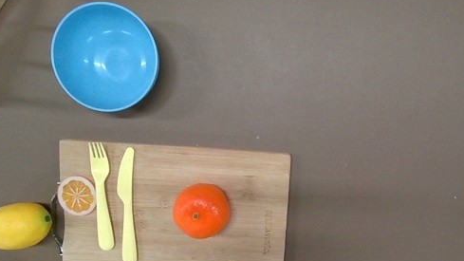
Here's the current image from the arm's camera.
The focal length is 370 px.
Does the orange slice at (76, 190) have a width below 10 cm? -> Yep.
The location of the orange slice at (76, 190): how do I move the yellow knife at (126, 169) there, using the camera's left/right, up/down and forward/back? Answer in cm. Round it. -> Left by 7 cm, down by 3 cm, forward by 0 cm.
